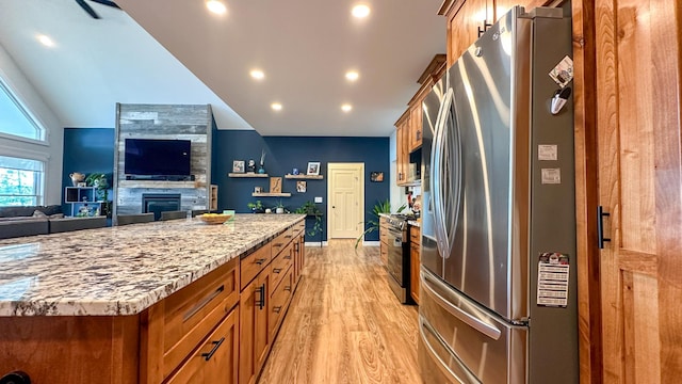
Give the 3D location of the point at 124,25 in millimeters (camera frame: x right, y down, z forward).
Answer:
(-3671, -2823, 4863)

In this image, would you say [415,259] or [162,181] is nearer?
[415,259]

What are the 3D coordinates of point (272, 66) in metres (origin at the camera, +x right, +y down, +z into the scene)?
(-0.78, -1.41, 3.24)

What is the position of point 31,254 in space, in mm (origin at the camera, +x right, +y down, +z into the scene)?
(-1115, 224, 1034)

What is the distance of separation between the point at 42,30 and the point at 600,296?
26.7 feet

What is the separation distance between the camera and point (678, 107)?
26.9 inches

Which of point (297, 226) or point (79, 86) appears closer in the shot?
point (297, 226)

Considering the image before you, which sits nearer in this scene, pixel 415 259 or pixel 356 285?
pixel 415 259

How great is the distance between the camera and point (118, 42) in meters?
5.23

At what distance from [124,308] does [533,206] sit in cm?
115

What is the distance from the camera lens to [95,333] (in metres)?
0.57

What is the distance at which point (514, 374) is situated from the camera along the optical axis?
3.10 ft

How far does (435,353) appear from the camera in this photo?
4.58 ft

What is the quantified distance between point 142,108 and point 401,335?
7306mm

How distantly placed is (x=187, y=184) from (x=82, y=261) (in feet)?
20.2

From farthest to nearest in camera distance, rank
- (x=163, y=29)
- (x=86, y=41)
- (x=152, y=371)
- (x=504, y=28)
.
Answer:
(x=86, y=41)
(x=163, y=29)
(x=504, y=28)
(x=152, y=371)

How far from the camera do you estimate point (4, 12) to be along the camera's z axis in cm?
487

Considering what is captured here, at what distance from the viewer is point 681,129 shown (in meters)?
0.67

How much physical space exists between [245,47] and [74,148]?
683 cm

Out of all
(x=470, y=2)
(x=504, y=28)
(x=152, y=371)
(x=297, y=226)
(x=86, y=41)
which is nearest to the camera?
(x=152, y=371)

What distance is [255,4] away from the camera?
2191 mm

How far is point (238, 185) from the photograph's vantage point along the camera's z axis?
7000mm

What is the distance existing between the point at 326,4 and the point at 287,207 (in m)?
5.24
